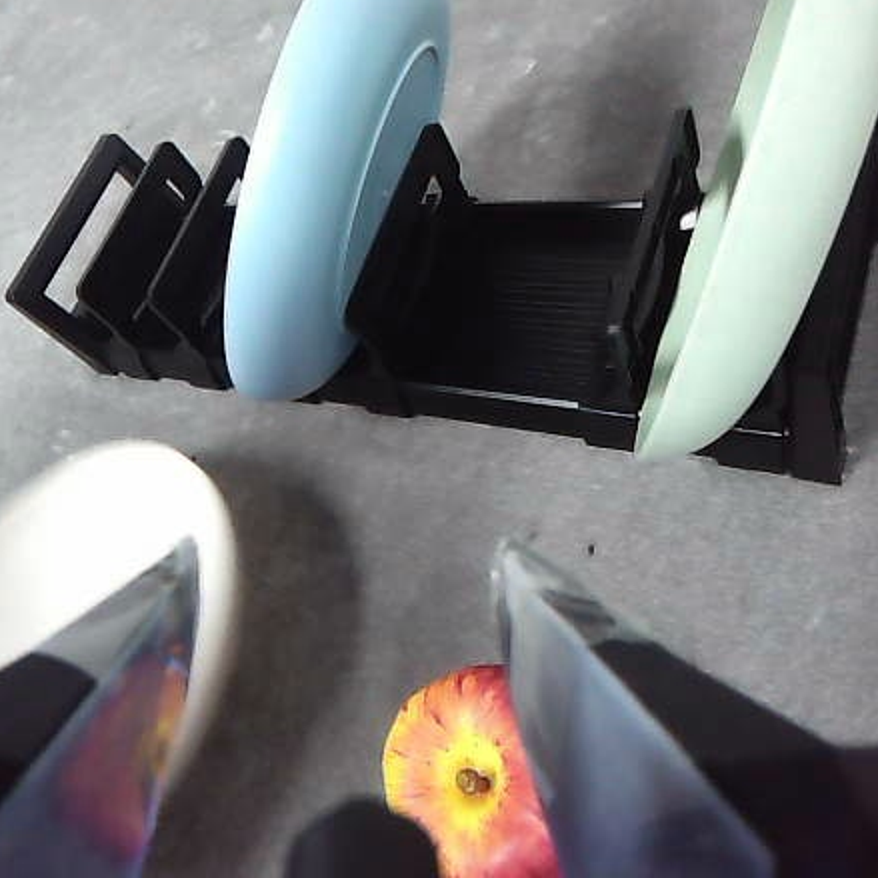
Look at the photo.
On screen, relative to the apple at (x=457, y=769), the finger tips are higher.
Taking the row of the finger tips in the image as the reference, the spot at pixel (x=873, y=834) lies below it.
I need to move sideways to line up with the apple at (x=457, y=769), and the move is 3.2 cm to the right.
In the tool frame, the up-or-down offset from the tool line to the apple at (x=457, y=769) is 12.8 cm down.
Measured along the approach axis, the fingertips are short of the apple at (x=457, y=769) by 9.5 cm.
